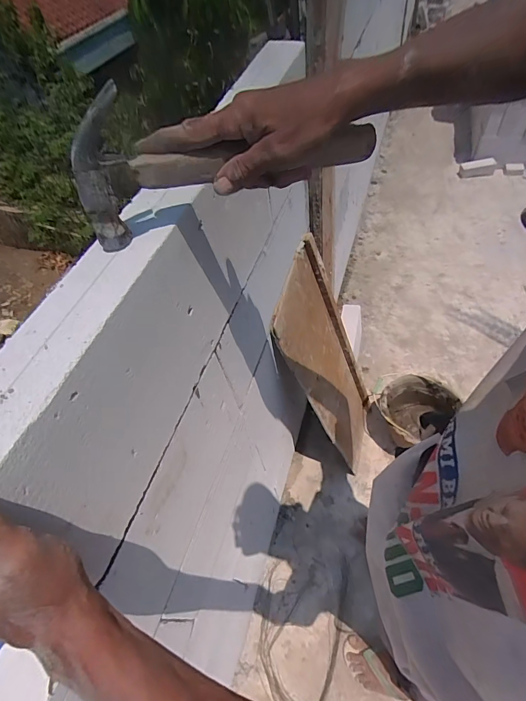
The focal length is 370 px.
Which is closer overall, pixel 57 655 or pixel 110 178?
pixel 57 655

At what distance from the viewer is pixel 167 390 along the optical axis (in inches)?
17.18

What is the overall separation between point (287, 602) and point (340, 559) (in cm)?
21.5

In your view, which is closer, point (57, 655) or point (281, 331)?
point (57, 655)

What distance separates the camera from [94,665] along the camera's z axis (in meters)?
0.232

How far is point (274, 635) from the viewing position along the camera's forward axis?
1.107 m

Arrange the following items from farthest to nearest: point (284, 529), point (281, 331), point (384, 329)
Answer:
point (384, 329), point (284, 529), point (281, 331)

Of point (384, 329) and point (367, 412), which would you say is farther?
point (384, 329)

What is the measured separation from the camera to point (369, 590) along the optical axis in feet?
3.791

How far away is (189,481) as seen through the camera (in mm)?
519

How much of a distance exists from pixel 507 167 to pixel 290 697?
99.66 inches

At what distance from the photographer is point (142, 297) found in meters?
0.356

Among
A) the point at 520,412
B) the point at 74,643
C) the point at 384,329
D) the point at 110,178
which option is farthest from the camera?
the point at 384,329

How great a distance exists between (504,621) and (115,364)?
343mm

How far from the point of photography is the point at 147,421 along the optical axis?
1.323ft

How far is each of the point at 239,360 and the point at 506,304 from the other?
4.879 feet

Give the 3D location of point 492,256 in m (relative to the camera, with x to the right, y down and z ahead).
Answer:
(1.106, -0.451, 1.784)

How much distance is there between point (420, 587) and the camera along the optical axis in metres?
0.351

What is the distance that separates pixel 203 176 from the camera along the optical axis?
13.44 inches

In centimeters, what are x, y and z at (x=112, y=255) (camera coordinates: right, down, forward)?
(-14.6, -9.3, 36.0)

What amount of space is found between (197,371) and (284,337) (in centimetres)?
34.4

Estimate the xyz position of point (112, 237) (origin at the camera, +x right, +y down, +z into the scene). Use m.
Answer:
(-0.143, -0.107, 0.352)

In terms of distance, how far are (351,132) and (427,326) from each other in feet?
4.748
